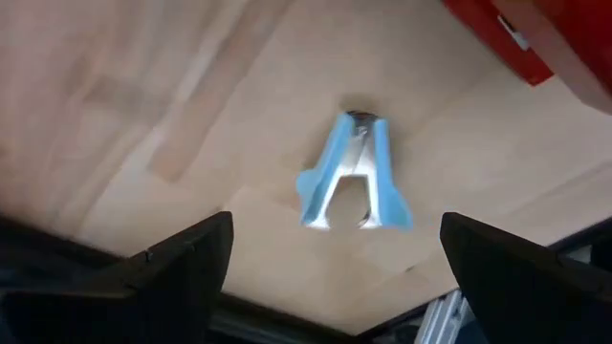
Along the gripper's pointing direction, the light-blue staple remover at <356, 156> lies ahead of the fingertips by 0.026 meters.
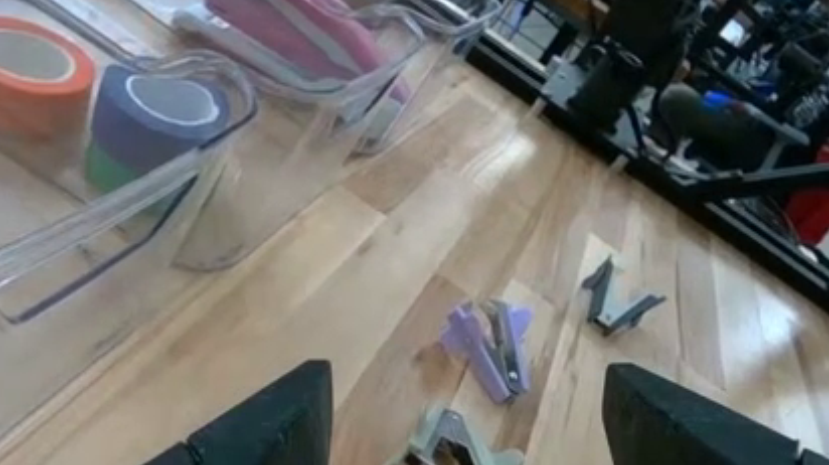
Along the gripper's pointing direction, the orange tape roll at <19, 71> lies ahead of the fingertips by 0.215 meters.
